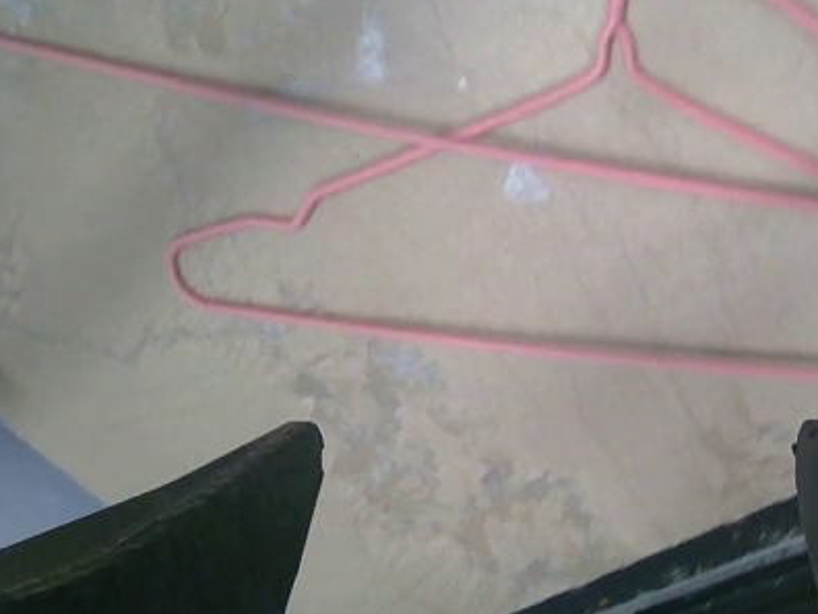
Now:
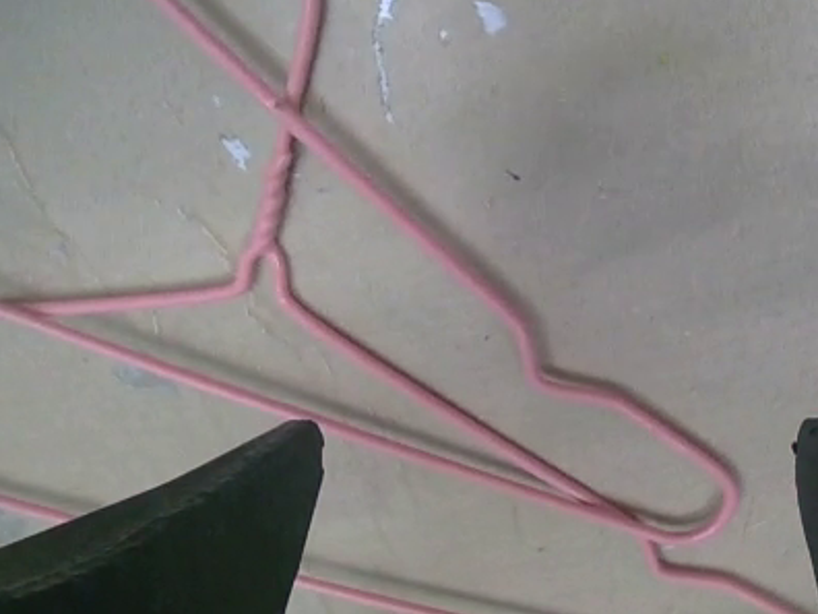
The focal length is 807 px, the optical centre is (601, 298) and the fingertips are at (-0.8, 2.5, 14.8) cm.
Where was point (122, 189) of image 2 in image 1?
[507, 13]
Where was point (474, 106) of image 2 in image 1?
out of view
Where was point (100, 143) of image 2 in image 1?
out of view
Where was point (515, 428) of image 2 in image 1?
out of view
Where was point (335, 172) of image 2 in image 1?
out of view
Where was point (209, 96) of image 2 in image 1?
out of view
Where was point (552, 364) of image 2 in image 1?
out of view
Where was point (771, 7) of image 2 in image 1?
out of view
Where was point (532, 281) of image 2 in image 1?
out of view
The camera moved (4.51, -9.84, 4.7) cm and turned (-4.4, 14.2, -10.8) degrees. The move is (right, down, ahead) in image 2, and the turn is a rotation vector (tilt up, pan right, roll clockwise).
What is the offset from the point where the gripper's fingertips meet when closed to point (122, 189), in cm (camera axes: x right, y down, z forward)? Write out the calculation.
In image 1: (507, 13)
Lens distortion: small
With the camera's turn undone = (507, 13) rotated by (4.4, -14.2, 10.8) degrees = (356, -110)
Shift in y = -110 − 189 = -299 px
Pixels from centre = -110 − 298 = -408 px
Depth = (focal length × move down − pixels from centre × move ahead) / shift = (807 × (-9.84) − (-408) × 4.7) / (-299) = (-7940.88 − (-1917.6)) / (-299) = -6023.28 / (-299) = 20.1 cm
Right of the camera ≈ -12.1 cm
Down from the camera ≈ -2.8 cm
From the fingertips = (right, down, depth) − fingertips = (-12.1, -2.8, 20.1) − (-0.8, 2.5, 14.8) = (-11.3, -5.3, 5.3) cm
Between the fingers? no
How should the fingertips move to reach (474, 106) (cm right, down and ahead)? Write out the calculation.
In image 1: out of view, so can't triangulate
Depth ≈ 17.9 cm
Right of the camera = (x − centre x) × depth / focal length = (474 − 601) × 17.9 / 807 = -2.8 cm
Down from the camera = (y − centre y) × depth / focal length = (106 − 298) × 17.9 / 807 = -4.3 cm
From the fingertips = (right, down, depth) − fingertips = (-2.8, -4.3, 17.9) − (-0.8, 2.5, 14.8) = (-2.0, -6.8, 3.1) cm
Between the fingers? no
